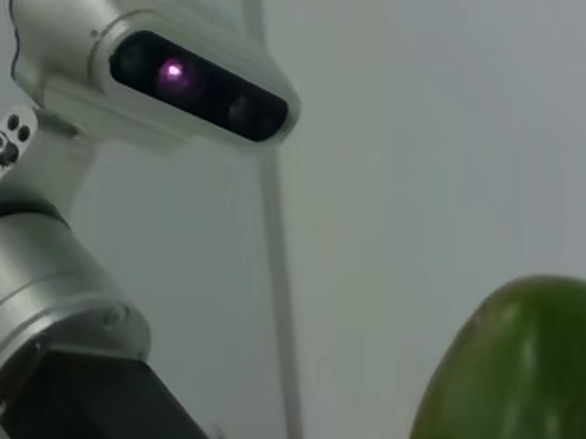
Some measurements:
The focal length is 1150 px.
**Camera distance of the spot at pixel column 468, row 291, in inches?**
The spot at pixel column 468, row 291 sits about 32 inches away.

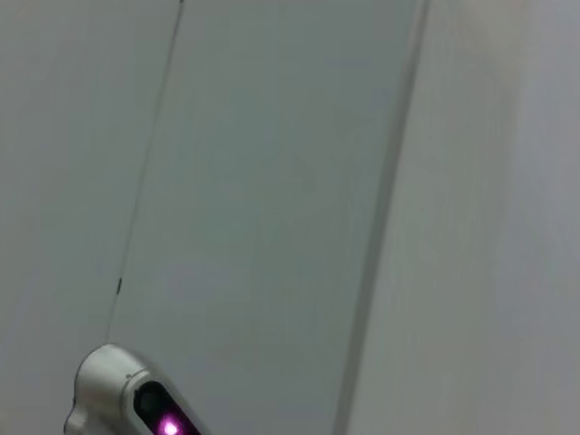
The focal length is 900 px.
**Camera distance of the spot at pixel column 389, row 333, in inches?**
The spot at pixel column 389, row 333 sits about 46 inches away.

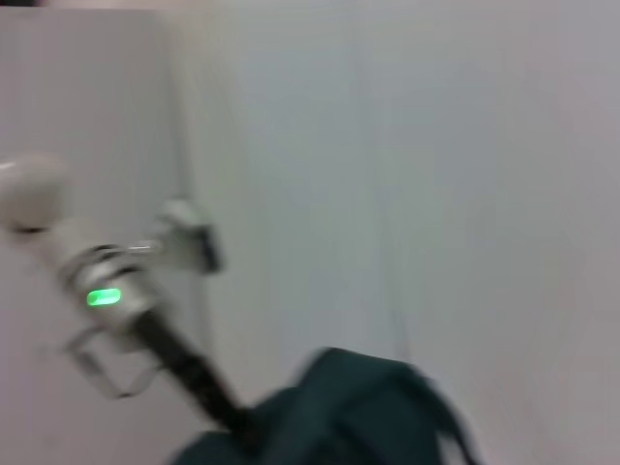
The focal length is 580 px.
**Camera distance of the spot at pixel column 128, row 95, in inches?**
The spot at pixel column 128, row 95 sits about 53 inches away.

